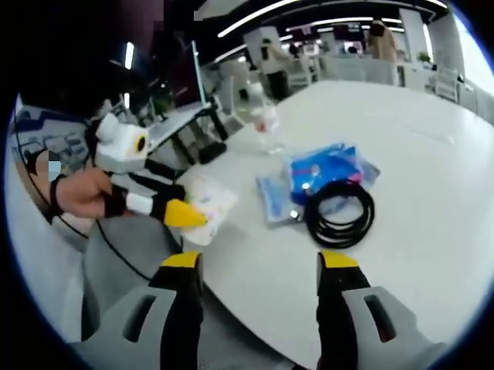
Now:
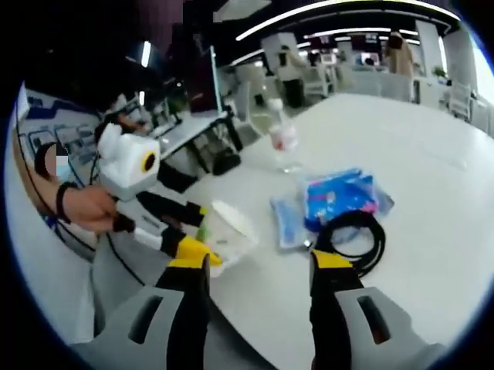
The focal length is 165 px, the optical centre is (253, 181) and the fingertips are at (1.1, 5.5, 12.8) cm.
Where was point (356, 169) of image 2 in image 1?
[339, 144]
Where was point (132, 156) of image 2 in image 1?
[128, 135]
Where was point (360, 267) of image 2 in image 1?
[352, 235]
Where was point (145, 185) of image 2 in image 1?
[135, 167]
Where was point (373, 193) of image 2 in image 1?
[357, 164]
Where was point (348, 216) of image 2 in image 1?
[334, 187]
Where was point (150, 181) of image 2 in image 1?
[139, 165]
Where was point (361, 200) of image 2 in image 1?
[346, 170]
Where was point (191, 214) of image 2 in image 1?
[178, 191]
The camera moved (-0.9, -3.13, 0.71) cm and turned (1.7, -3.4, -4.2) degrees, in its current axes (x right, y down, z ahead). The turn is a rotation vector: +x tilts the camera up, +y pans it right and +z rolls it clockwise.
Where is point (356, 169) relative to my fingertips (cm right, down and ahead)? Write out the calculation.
Same point in image 1: (339, 144)
Lens distortion: too large to triangulate
Depth ≈ 28.3 cm
Right of the camera ≈ 20.5 cm
Down from the camera ≈ -2.2 cm
From the fingertips = (right, down, depth) - fingertips = (20.5, -2.2, 28.3) - (1.1, 5.5, 12.8) = (19.4, -7.7, 15.5) cm
If I closed now, would that point be between the fingertips? no
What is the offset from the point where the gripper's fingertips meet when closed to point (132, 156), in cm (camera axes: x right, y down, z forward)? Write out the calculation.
Same point in image 1: (128, 135)
Lens distortion: too large to triangulate
Depth ≈ 13.4 cm
Right of the camera ≈ -12.5 cm
Down from the camera ≈ -2.5 cm
From the fingertips = (right, down, depth) - fingertips = (-12.5, -2.5, 13.4) - (1.1, 5.5, 12.8) = (-13.6, -8.0, 0.6) cm
If I closed now, would that point be between the fingertips? no
